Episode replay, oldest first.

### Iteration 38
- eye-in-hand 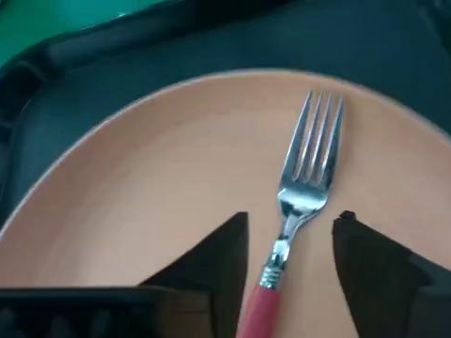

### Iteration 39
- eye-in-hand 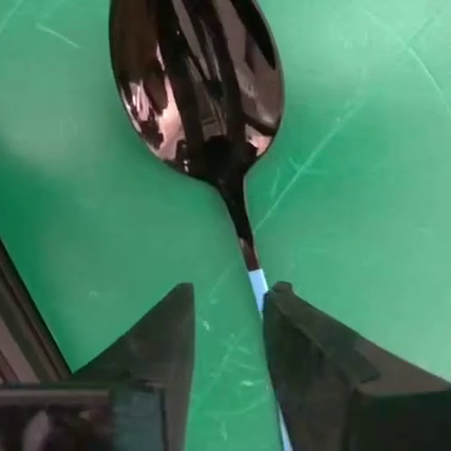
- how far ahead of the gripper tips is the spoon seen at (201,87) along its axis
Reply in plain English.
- 48 millimeters from the fingertips.
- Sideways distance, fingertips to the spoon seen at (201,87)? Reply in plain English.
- 7 millimeters to the left, more or less.
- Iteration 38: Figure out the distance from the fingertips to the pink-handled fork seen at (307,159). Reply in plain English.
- Close to 71 millimeters.
